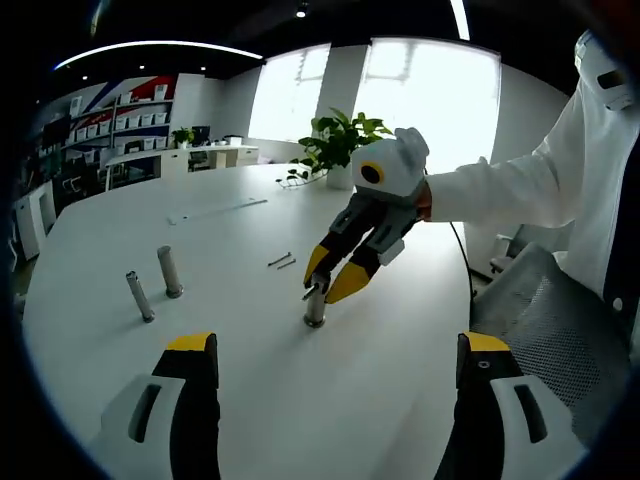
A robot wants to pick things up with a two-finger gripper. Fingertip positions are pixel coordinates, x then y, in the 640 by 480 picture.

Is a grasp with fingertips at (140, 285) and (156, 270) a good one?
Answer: No

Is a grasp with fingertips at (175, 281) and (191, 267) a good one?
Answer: No

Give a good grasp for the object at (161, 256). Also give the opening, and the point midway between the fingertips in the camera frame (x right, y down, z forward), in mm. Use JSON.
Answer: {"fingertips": [[154, 274], [183, 266]], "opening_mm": 41, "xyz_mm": [-203, 32, 200]}

